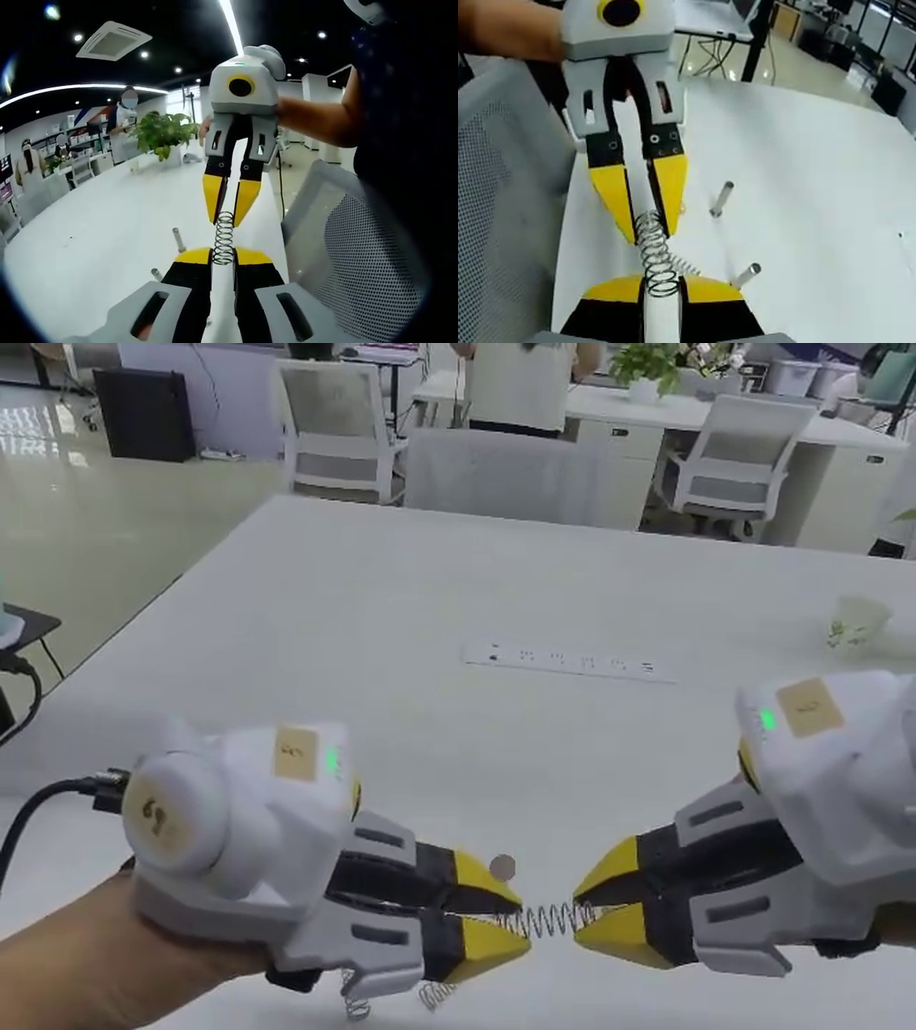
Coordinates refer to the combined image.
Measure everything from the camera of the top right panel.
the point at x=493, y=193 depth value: 19.3cm
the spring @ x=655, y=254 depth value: 13.2cm
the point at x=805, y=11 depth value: 335.6cm
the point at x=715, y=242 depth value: 29.7cm
